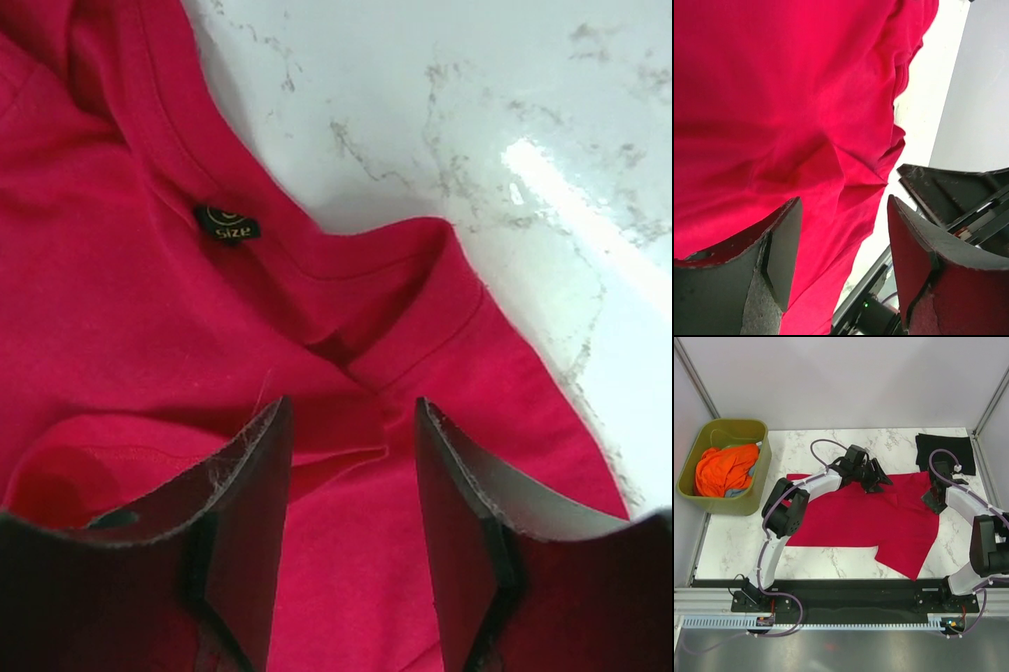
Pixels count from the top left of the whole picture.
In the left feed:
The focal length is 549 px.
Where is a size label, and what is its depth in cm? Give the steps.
Location: (227, 225)
Opposite edges: (197, 219), (259, 237)
Size in pixels = √((259 - 197)² + (237 - 219)²) = 65 px
True size ≈ 2.0 cm
Distance from the camera = focal length × true size / size in pixels = 549 × 2.0 / 65 = 16.9 cm
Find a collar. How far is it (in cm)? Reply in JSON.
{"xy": [333, 273], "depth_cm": 17.0}
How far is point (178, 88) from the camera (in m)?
0.155
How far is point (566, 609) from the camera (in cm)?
5.0
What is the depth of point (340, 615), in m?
0.228
